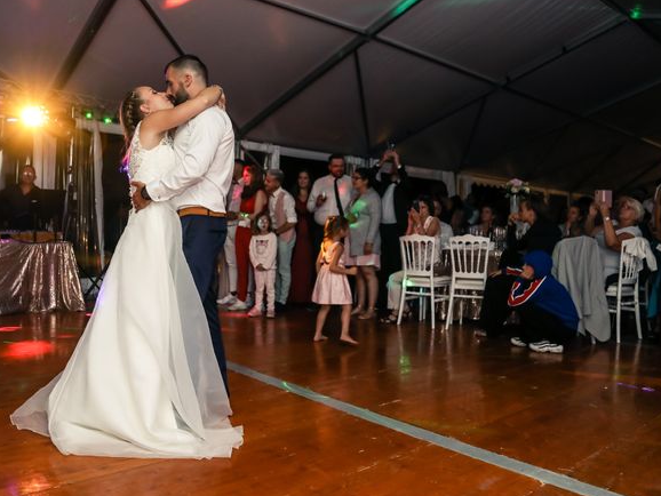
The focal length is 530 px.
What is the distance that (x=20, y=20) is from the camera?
5.31 meters

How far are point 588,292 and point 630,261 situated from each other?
53 centimetres

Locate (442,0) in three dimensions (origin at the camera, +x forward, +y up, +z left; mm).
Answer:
(6177, 2871, -1292)

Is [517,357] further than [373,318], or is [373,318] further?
[373,318]

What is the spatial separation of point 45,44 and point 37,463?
5.24 meters

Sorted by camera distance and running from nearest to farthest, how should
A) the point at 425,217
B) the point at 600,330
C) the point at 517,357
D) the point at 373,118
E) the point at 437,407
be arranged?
the point at 437,407
the point at 517,357
the point at 600,330
the point at 425,217
the point at 373,118

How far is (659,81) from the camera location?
9.27 meters

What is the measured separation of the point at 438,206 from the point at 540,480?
473 centimetres

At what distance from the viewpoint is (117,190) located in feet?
23.8

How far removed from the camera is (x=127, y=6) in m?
5.48

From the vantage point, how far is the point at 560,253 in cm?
473

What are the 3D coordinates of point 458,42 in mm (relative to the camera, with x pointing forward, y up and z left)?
(7073, 2724, -1690)

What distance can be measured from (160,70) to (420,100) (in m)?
3.86

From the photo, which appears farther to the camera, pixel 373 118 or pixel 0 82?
pixel 373 118

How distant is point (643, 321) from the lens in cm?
563

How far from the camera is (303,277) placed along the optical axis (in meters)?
6.92

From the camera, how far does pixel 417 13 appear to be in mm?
6330

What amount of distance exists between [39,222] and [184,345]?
5.18 meters

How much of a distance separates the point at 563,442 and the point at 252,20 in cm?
536

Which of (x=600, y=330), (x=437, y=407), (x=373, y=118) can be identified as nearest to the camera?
(x=437, y=407)

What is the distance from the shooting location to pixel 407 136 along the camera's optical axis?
898 centimetres

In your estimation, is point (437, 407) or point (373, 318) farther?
point (373, 318)

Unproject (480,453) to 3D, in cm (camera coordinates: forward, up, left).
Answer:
(200, -77, -56)
